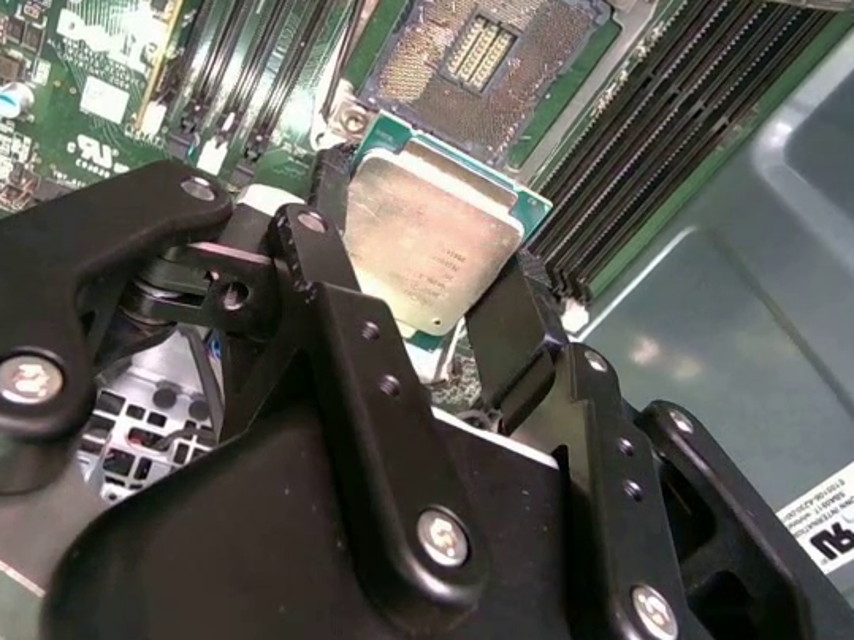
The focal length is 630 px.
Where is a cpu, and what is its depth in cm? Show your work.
Position in the image: (427, 235)
Opposite edges: (352, 179), (491, 282)
Size in pixels = sqrt((491 - 352)^2 + (282 - 179)^2) = 173 px
True size: about 4.3 cm
Distance = focal length * true size / size in pixels = 630 * 4.3 / 173 = 15.7 cm
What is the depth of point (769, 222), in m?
0.18
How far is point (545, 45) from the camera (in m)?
0.18
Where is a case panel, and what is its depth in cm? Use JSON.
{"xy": [759, 252], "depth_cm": 18.0}
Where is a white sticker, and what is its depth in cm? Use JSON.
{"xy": [837, 507], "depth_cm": 13.4}
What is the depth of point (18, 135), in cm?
20.3
